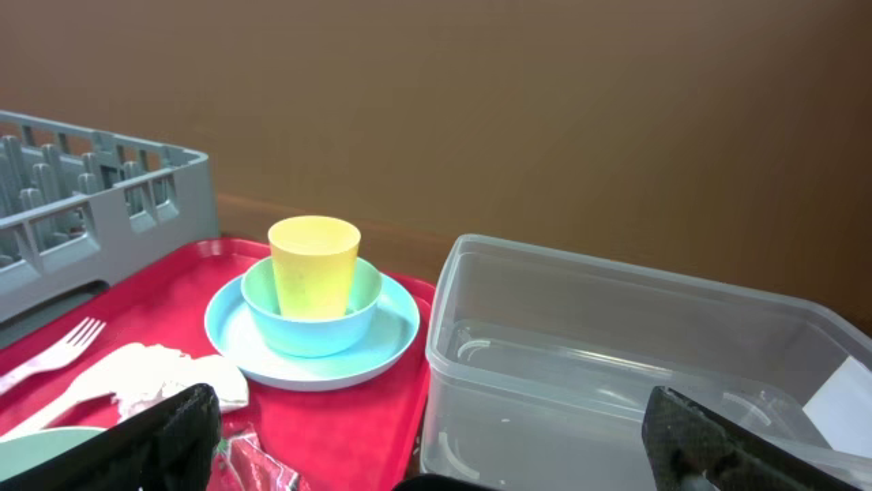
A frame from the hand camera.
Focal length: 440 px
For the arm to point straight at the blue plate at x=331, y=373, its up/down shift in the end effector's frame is 162 mm down.
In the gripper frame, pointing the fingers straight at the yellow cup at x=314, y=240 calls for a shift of 101 mm to the left and 81 mm down.
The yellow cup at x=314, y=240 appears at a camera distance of 373 mm.
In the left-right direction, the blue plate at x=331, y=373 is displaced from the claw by 79 mm to the left.
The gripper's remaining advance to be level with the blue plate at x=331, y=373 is 198 mm.
